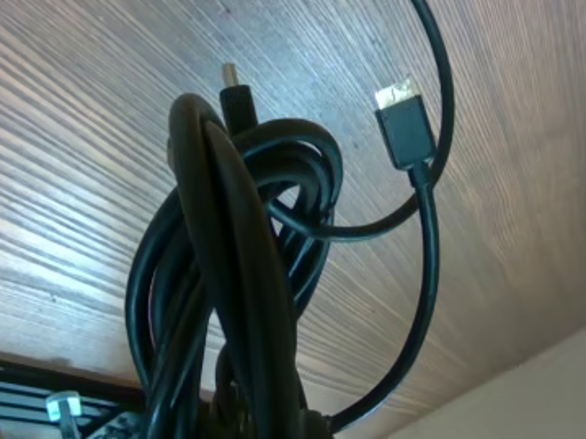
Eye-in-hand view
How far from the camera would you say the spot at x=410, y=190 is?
41.8cm
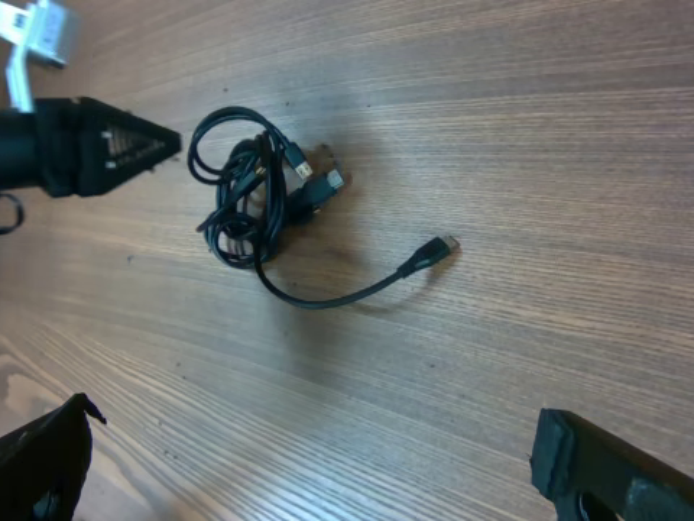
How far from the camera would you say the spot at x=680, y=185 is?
27.0cm
